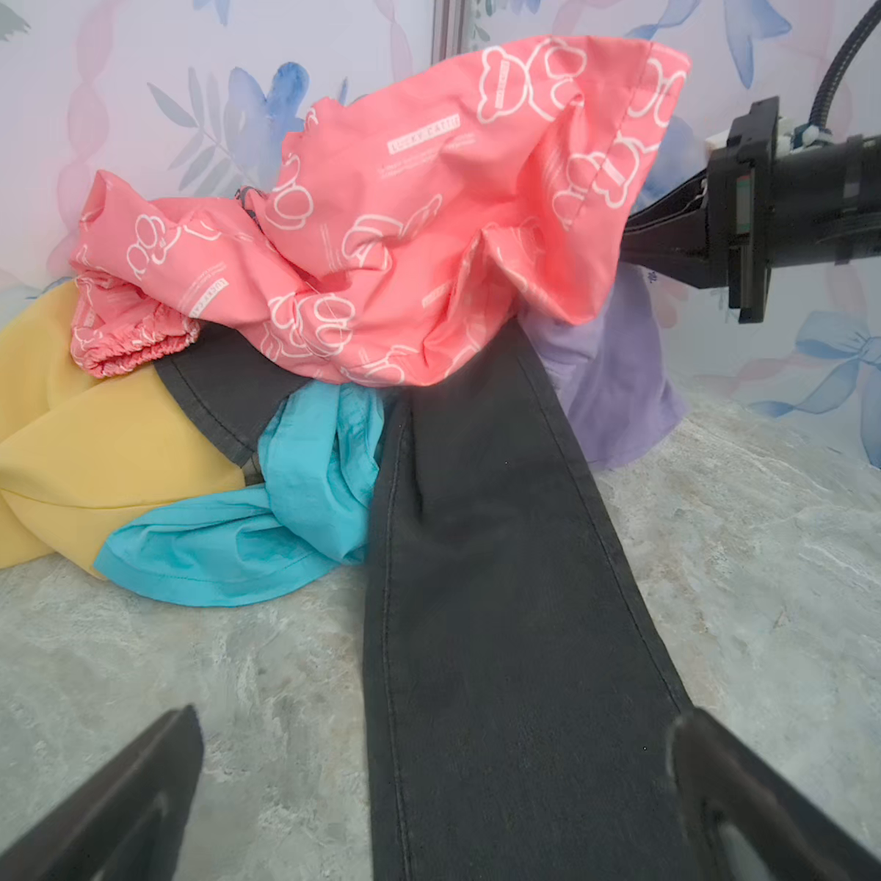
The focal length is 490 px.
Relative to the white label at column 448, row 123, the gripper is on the left.
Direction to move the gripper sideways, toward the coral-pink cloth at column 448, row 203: right.
